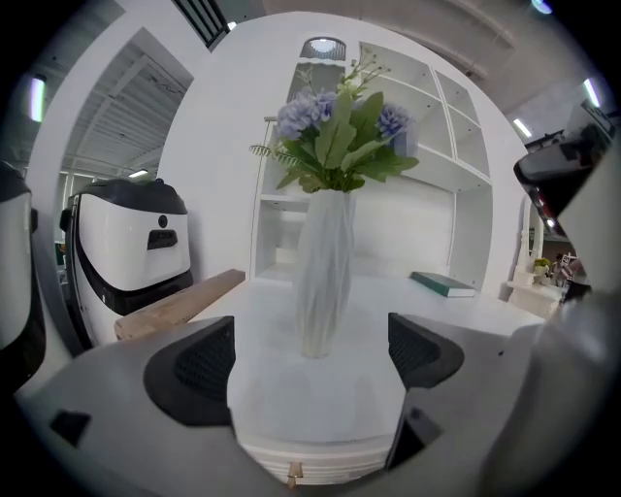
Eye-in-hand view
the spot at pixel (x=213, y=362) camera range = 51 mm
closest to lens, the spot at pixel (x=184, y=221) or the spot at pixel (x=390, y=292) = The spot at pixel (x=390, y=292)
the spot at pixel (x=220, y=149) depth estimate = 675 mm
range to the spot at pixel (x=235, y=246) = 737 mm
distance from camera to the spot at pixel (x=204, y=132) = 669 mm
